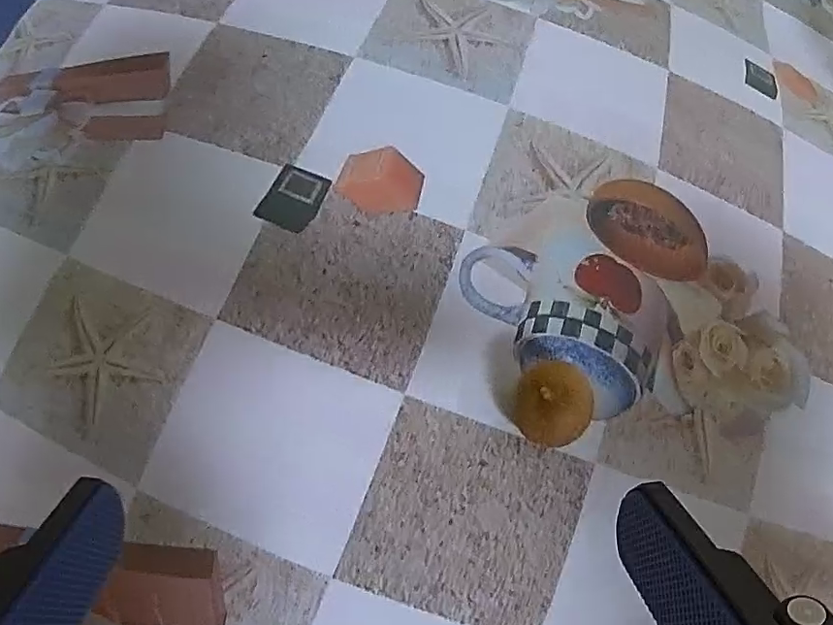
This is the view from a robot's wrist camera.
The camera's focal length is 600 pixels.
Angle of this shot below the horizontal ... 69°
